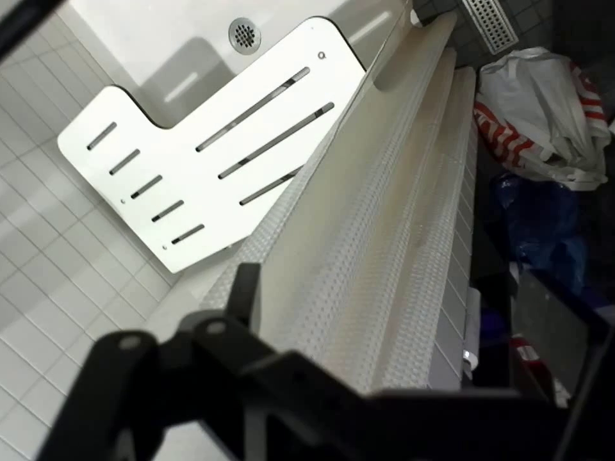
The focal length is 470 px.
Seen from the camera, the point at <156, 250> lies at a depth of 1.56 m.
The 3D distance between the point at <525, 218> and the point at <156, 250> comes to 1.22 m.
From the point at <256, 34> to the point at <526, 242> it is 1.16 m.
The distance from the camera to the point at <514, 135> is 1.42 m.
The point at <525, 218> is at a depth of 1.55 m.
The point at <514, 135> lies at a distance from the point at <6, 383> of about 1.52 m.
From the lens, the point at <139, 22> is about 1.79 m away.
